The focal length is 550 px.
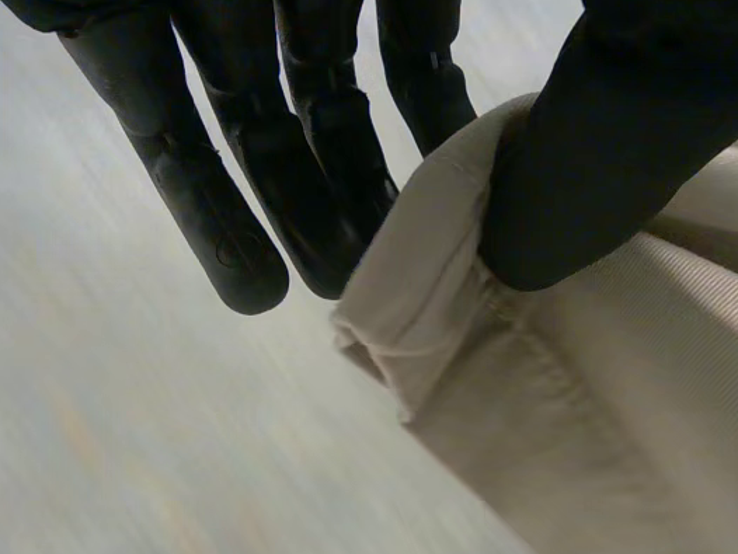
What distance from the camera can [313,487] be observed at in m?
0.550

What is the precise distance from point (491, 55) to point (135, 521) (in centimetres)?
70.3

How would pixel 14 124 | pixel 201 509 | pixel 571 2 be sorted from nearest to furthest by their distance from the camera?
pixel 201 509 < pixel 14 124 < pixel 571 2

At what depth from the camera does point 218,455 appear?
55.3 centimetres

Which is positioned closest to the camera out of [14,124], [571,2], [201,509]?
[201,509]

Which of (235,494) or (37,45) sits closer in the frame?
(235,494)

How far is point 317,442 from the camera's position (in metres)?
0.565

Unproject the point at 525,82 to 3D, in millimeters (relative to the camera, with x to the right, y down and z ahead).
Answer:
(211, -262, 741)

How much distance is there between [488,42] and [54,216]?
588mm

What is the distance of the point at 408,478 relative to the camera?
1.837ft

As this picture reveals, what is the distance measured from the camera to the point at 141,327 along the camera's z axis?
58.9 centimetres

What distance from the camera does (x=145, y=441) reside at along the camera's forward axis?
0.553 m

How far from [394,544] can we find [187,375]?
0.274 meters

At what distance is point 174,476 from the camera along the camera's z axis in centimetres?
54.4

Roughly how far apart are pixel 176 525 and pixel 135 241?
0.990 feet

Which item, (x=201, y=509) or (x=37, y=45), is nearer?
(x=201, y=509)

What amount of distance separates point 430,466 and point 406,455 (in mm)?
28

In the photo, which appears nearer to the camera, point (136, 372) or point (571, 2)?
point (136, 372)

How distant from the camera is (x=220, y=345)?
0.590m

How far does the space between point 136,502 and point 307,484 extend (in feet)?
0.541

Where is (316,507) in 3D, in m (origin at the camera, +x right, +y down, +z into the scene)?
(-0.053, 0.231, 0.544)

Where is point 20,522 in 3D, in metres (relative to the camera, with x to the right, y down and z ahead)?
(-0.328, 0.232, 0.521)

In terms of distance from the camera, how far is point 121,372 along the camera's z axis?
1.879 feet
